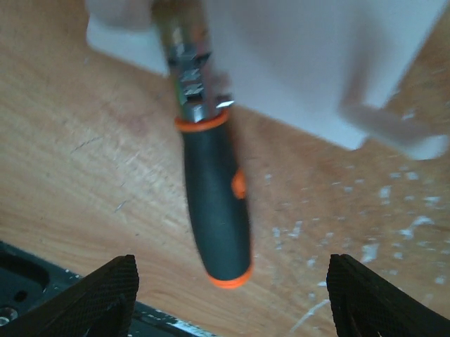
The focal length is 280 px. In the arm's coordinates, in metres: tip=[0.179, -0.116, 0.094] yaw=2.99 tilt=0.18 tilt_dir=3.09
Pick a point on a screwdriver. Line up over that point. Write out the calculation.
Screwdriver: at (214, 180)
Going straight down, the gripper lands at: (213, 195)
Error right in the image ≈ 0.001 m
Error up in the image ≈ 0.007 m
Image right, in the arm's axes = (cos(yaw), sin(yaw)) = (cos(2.99), sin(2.99)) = (-0.989, 0.151)
Image up, in the arm's axes = (-sin(yaw), cos(yaw)) = (-0.151, -0.989)
Move = error right * image right + error up * image up = 0.001 * (-0.989, 0.151) + 0.007 * (-0.151, -0.989) = (-0.002, -0.007) m
Target = tip + move = (0.179, -0.116) + (-0.002, -0.007) = (0.177, -0.123) m
Distance to move = sqrt((-0.002)^2 + (-0.007)^2) = 0.007 m
Lined up already (within 0.02 m)? 0.007 < 0.02, so yes
